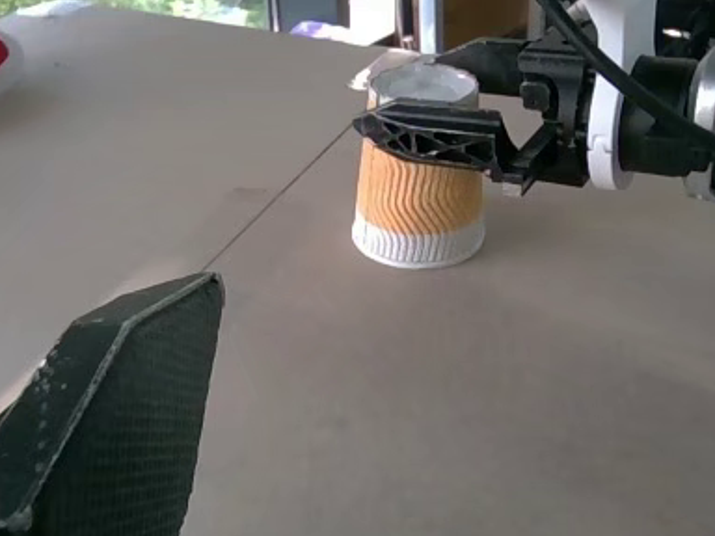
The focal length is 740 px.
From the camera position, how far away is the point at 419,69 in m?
0.332

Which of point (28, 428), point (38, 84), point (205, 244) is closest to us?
point (28, 428)

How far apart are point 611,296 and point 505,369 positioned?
0.079m

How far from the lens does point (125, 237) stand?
0.401 m

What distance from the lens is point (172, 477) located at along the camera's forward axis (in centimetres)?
8.2

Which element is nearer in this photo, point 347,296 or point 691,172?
point 691,172

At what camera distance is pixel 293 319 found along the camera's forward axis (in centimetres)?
34.6

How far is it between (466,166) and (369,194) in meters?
0.067

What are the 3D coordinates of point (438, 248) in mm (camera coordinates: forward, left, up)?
(371, -42, 10)

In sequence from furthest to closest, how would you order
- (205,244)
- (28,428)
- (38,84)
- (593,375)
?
(38,84), (205,244), (593,375), (28,428)

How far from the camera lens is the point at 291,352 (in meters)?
0.326

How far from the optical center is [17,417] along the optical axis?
66 mm

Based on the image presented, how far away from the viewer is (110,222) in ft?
1.355

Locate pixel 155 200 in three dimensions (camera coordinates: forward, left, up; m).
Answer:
(0.432, 0.116, 0.039)

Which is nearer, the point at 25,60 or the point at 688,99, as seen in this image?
the point at 688,99

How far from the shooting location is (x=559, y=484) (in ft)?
0.872

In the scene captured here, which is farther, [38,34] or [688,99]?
[38,34]

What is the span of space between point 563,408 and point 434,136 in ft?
0.410

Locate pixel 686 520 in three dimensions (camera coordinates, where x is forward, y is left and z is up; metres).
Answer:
(0.251, -0.116, -0.090)

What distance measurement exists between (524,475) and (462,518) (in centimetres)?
3.1

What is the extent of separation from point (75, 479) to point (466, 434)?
0.238 metres

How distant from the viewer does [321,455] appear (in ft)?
0.917

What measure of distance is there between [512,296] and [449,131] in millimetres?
101
